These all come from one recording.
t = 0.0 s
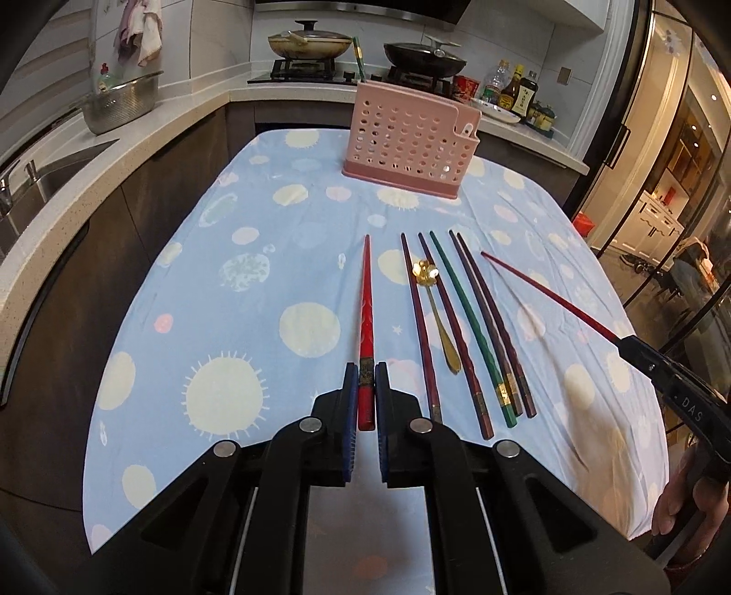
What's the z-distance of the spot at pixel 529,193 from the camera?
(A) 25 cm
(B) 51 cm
B
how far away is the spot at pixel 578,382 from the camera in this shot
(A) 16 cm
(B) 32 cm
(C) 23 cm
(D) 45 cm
C
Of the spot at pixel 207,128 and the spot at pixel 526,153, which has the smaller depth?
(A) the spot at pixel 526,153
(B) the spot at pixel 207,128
B
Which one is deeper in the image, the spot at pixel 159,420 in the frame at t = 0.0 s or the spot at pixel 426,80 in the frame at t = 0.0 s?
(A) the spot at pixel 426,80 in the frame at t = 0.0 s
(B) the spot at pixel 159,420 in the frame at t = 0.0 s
A
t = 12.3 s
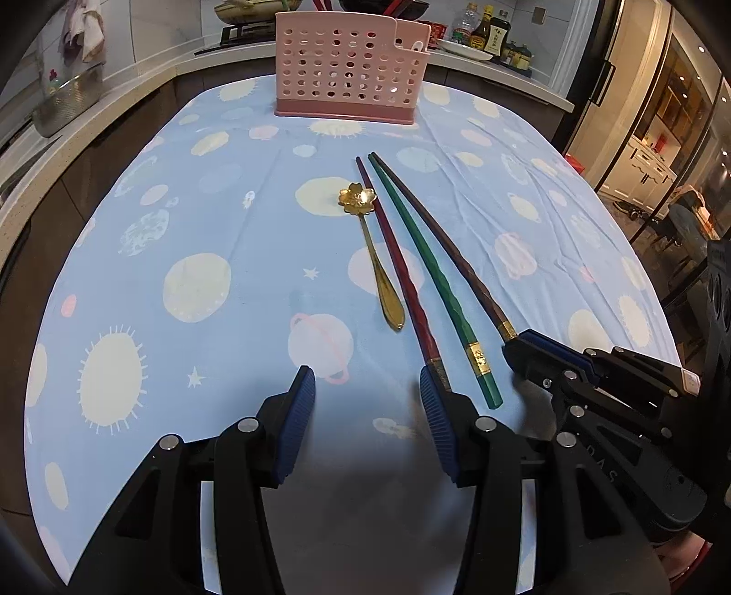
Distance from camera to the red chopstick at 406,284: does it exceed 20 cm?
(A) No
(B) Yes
A
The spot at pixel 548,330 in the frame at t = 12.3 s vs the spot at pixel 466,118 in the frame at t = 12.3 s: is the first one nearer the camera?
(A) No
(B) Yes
B
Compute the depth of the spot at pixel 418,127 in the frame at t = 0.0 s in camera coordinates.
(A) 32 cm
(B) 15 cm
A
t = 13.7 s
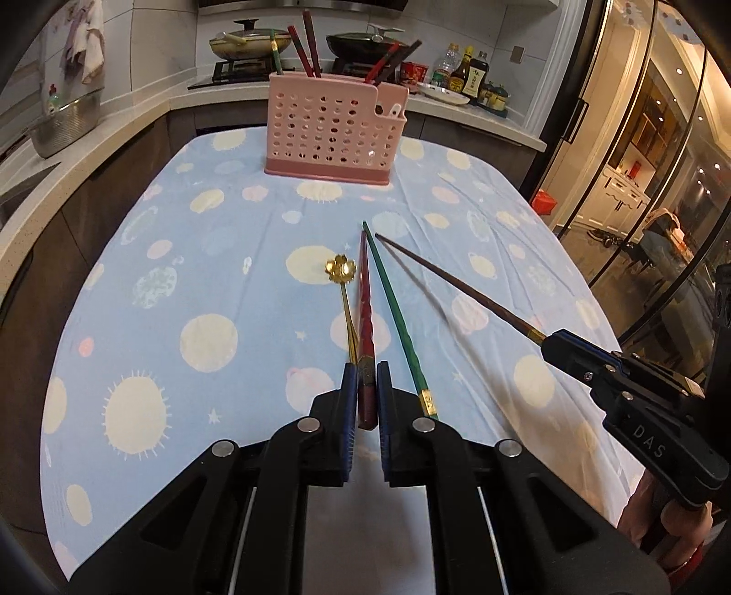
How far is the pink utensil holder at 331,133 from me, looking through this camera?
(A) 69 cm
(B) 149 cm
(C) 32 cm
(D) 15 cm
C
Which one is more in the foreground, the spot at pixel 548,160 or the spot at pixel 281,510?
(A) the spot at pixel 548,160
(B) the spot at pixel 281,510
B
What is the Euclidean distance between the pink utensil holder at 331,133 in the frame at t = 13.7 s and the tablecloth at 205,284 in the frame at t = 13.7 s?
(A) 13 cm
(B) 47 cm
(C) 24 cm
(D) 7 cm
C
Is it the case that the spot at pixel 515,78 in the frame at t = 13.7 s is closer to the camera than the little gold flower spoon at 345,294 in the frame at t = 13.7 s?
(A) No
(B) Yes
A
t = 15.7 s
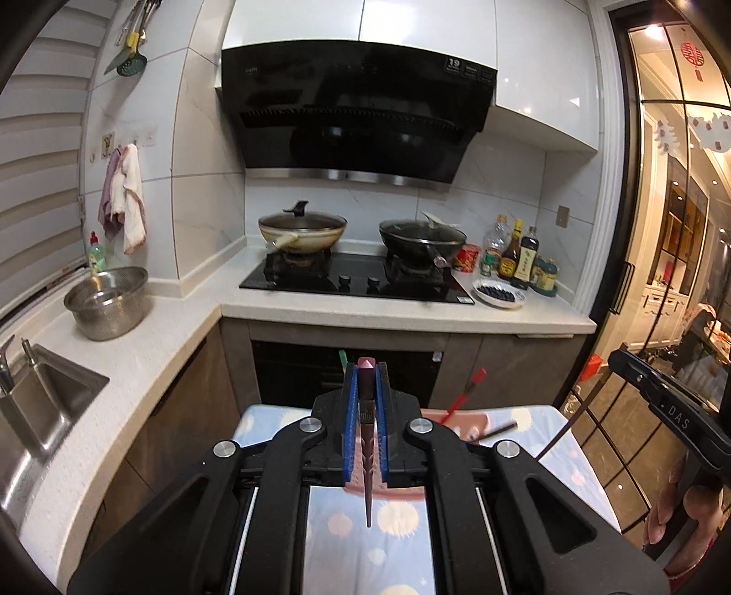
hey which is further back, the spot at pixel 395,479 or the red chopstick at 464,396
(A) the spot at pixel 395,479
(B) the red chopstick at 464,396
B
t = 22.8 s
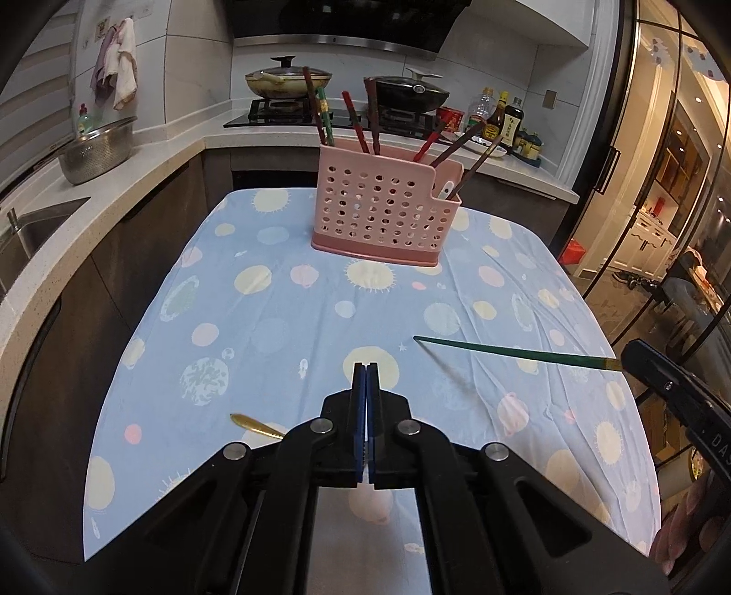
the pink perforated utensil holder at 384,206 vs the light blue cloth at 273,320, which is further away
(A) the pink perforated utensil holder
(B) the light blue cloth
A
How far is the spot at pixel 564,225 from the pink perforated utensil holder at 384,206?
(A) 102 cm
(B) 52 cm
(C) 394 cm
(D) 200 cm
A
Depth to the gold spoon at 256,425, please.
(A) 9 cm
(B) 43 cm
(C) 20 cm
C
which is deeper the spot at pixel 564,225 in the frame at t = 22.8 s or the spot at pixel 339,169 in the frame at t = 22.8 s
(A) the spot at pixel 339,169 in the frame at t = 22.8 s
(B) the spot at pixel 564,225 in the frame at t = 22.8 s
B
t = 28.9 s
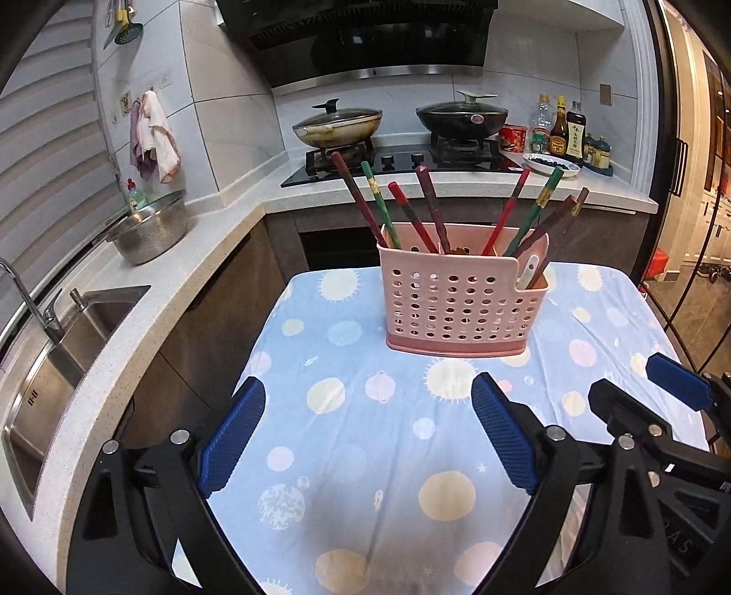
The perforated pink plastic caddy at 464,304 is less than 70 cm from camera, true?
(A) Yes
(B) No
A
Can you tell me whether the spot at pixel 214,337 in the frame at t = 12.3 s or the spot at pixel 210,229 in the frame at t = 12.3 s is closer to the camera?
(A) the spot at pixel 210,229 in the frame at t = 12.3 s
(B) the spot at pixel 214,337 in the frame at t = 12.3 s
B
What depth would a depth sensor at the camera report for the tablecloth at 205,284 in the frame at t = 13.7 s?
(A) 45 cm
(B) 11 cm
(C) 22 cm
C
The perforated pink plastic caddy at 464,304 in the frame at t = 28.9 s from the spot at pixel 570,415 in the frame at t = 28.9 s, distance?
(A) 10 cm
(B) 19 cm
B
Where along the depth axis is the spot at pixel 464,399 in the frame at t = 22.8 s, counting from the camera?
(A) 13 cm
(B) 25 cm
B
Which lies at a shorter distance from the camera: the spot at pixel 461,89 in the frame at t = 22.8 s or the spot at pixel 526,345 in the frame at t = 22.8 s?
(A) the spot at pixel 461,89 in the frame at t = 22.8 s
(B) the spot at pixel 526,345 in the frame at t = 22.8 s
B
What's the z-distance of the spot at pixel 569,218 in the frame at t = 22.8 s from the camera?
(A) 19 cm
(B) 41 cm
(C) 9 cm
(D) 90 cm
D
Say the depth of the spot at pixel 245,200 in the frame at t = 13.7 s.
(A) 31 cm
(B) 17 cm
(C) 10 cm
A
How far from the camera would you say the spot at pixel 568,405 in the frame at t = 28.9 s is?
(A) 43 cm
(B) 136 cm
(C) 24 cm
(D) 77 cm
C
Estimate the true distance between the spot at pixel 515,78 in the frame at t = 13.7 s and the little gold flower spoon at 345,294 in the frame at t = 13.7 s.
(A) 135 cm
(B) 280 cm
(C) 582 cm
A
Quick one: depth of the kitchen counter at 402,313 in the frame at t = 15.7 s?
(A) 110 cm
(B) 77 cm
B
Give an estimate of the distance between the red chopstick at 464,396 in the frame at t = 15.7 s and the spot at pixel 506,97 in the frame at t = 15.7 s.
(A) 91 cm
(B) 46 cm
A
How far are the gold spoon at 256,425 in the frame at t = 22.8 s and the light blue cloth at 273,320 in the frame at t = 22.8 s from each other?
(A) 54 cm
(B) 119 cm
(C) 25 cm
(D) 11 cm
D
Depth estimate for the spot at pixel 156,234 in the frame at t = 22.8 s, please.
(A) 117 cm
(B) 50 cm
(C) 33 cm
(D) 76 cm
B
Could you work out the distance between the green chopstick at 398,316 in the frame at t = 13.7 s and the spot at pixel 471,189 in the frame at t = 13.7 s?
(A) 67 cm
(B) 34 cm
B
